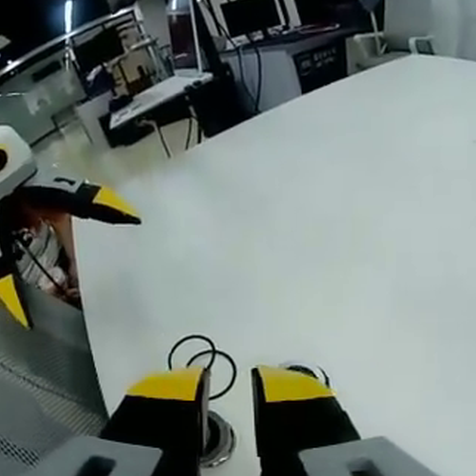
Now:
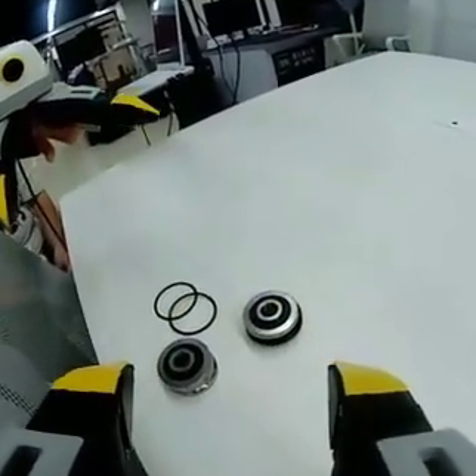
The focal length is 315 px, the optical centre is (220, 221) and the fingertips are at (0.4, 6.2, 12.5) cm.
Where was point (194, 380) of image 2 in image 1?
[210, 457]
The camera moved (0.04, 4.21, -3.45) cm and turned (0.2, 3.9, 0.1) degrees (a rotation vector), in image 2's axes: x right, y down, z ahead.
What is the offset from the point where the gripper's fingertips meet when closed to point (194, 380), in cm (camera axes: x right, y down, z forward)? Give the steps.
In image 1: (210, 457)
Lens distortion: too large to triangulate
Depth ≈ 18.9 cm
Right of the camera ≈ -1.7 cm
Down from the camera ≈ 10.5 cm
Offset = (right, down, depth) − fingertips = (-1.7, 10.5, 18.9) − (0.4, 6.2, 12.5) = (-2.1, 4.3, 6.4) cm
Between the fingers? no
